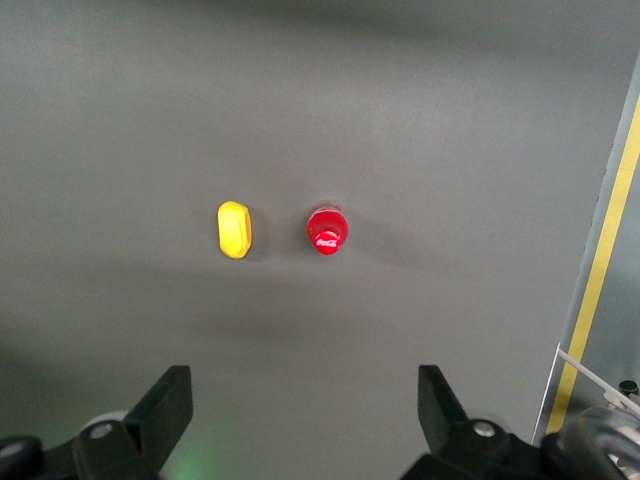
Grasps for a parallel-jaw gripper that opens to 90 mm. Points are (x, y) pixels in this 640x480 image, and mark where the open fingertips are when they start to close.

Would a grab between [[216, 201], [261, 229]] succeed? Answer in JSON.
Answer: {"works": true}

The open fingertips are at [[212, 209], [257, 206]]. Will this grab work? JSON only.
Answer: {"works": true}

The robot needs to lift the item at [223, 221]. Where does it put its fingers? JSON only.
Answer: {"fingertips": [[216, 229], [257, 228]]}

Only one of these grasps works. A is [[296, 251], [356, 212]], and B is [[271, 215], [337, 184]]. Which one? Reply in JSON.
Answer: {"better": "A", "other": "misses"}

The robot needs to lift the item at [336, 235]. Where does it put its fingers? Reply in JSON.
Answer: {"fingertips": [[305, 255], [346, 212]]}

